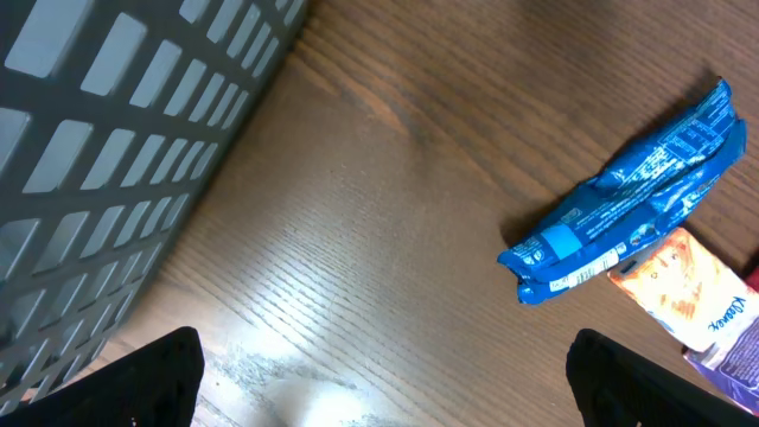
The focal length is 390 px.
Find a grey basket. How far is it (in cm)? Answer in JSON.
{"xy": [135, 75], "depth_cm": 13.2}
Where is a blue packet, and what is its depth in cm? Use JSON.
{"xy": [633, 202], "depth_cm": 25.6}
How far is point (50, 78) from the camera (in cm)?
10.2
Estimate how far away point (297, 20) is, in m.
0.251
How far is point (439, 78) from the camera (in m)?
0.277
